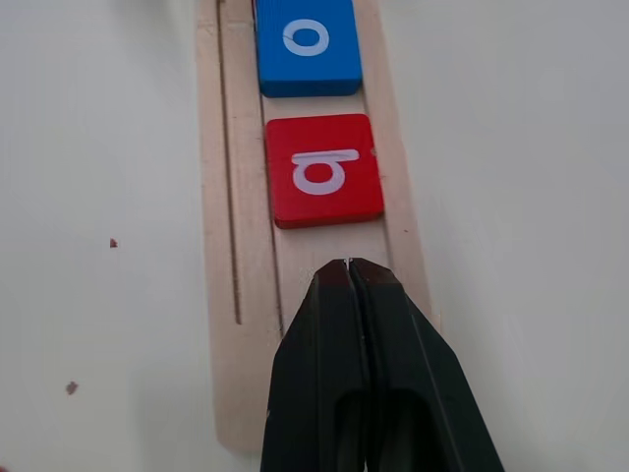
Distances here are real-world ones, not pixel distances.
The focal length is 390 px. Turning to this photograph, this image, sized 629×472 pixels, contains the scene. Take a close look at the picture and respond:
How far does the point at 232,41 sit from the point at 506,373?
14.4cm

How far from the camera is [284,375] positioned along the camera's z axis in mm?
64

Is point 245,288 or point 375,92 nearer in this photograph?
point 245,288

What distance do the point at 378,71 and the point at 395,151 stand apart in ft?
0.10

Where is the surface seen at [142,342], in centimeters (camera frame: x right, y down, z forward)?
(-5.0, 3.2, 11.7)

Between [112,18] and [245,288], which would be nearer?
[245,288]

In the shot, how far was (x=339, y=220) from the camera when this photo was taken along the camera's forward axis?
0.12 metres

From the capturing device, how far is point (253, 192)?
0.12m

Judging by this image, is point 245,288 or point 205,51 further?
point 205,51

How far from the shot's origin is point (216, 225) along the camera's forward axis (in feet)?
0.40

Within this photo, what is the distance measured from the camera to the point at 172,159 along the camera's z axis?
5.01 inches

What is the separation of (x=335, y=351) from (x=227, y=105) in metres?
0.10

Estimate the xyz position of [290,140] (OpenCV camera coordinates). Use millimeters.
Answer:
(-6, -30, 120)

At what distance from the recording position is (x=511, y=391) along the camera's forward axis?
121mm

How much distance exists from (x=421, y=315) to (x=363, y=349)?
15 mm

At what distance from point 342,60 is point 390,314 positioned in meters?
0.09

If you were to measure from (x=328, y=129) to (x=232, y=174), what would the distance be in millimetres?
34

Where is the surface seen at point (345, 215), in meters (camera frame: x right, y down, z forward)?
(0.011, -0.006, 0.116)

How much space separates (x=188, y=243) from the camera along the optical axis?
12.2cm

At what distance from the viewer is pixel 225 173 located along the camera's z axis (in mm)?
126

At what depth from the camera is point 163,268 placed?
120 millimetres
